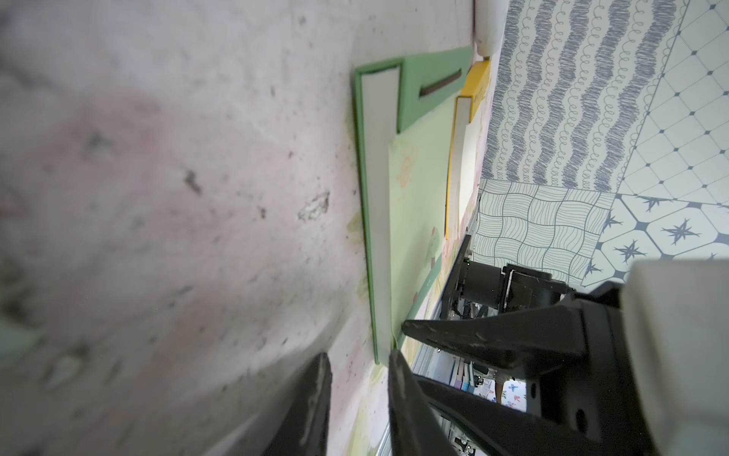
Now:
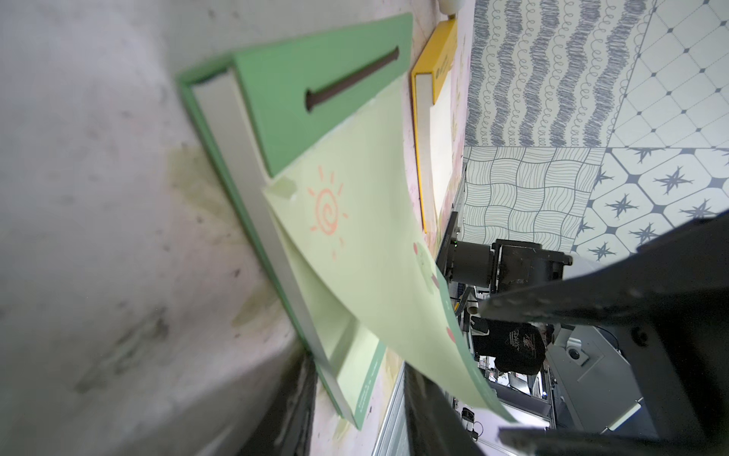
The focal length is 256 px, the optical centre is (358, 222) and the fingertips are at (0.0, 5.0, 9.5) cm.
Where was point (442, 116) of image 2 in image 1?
[473, 136]
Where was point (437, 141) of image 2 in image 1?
[466, 157]
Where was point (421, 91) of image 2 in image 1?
[461, 111]
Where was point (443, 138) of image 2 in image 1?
[470, 158]
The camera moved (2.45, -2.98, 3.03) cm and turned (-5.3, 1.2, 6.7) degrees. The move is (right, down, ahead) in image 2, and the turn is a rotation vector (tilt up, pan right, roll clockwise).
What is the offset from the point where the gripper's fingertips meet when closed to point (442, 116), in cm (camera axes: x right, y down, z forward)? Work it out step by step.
In image 1: (473, 136)
Lens distortion: small
Without the rotation = (473, 136) rotated by (5.3, -1.2, -6.7) degrees = (458, 97)
Disparity in y = 97 - 116 = -19 px
Pixels from centre = 97 - 222 = -125 px
Depth = (focal length * move down - pixels from centre * move ahead) / disparity = (256 * (-2.98) - (-125) * 3.03) / (-19) = (-762.88 - (-378.75)) / (-19) = -384.13 / (-19) = 20.2 cm
Right of the camera: about 6.6 cm
Down from the camera: about -7.9 cm
From the fingertips = (right, down, depth) - fingertips = (6.6, -7.9, 20.2) - (0.0, 5.0, 9.5) = (6.6, -12.9, 10.7) cm
Between the fingers? no
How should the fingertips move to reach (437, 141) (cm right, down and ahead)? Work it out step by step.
In image 1: (466, 157)
Lens distortion: small
Without the rotation = (466, 157) rotated by (5.3, -1.2, -6.7) degrees = (453, 120)
Disparity in y = 120 - 141 = -21 px
Pixels from centre = 120 - 222 = -102 px
Depth = (focal length * move down - pixels from centre * move ahead) / disparity = (256 * (-2.98) - (-102) * 3.03) / (-21) = (-762.88 - (-309.06)) / (-21) = -453.82 / (-21) = 21.6 cm
Right of the camera: about 6.7 cm
Down from the camera: about -6.4 cm
From the fingertips = (right, down, depth) - fingertips = (6.7, -6.4, 21.6) - (0.0, 5.0, 9.5) = (6.7, -11.4, 12.1) cm
Between the fingers? no
